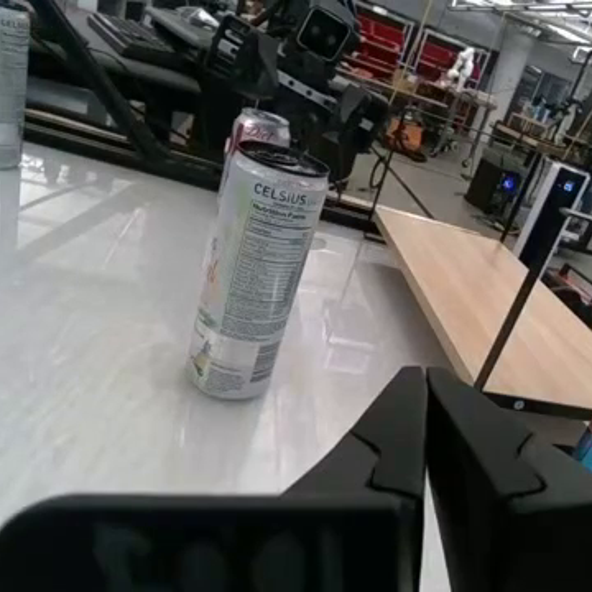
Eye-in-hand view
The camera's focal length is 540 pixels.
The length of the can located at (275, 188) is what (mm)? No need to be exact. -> 158
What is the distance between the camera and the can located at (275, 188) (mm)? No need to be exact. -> 286
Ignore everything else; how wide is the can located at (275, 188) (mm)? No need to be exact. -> 56
